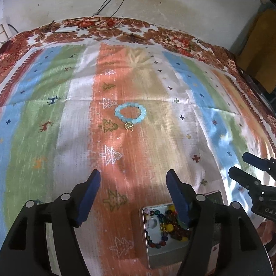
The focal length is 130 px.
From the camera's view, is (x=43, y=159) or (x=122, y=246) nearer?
(x=122, y=246)

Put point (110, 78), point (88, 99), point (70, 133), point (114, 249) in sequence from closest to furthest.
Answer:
point (114, 249) < point (70, 133) < point (88, 99) < point (110, 78)

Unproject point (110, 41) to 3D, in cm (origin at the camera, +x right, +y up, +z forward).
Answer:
(-13.1, 48.7, 51.7)

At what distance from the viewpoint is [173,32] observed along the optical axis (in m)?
0.722

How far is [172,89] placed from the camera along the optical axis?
38.5cm

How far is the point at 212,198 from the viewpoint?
0.169 m

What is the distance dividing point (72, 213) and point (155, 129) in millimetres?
255

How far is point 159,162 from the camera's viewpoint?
256mm

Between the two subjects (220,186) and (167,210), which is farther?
(220,186)

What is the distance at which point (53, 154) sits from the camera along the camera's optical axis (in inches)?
8.13

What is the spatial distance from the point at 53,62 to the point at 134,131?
413 mm

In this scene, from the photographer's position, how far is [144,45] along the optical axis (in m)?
0.555

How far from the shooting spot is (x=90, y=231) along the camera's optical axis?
0.156 meters

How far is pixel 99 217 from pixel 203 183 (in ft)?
0.729

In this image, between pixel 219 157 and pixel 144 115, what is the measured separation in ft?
0.753

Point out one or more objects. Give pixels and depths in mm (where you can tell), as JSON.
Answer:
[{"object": "pale blue bead bracelet", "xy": [130, 112]}, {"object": "striped bedspread", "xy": [31, 127], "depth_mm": 220}, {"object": "open metal tin", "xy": [151, 250], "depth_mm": 158}]

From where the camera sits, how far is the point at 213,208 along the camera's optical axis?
0.062m

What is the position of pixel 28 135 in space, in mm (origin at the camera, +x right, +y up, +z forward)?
(-236, 7, 210)
